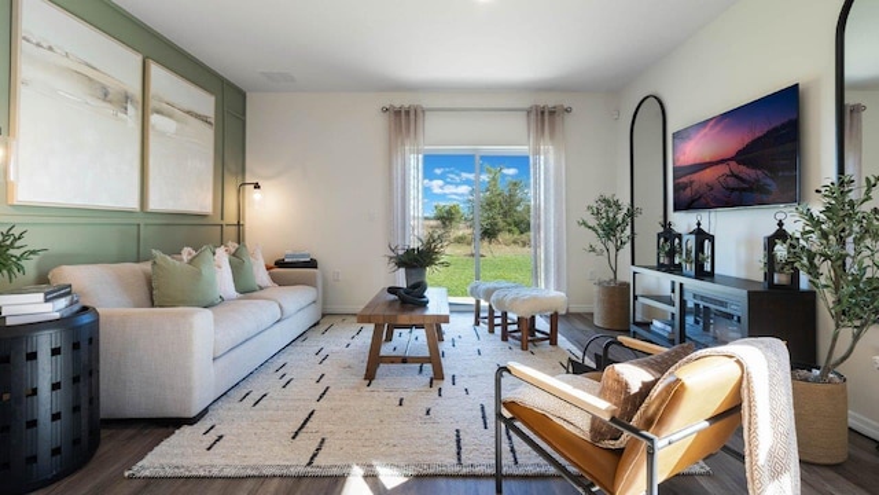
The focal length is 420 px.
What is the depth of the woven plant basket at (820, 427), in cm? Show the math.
Edge pixels: (820, 382), (821, 465)
Physical span ≈ 36.9 cm
Span in the image = √((821 - 820)² + (465 - 382)²) = 83 px
Distance from the camera = focal length × physical span / span in the image = 420 × 36.9 / 83 = 186.7 cm
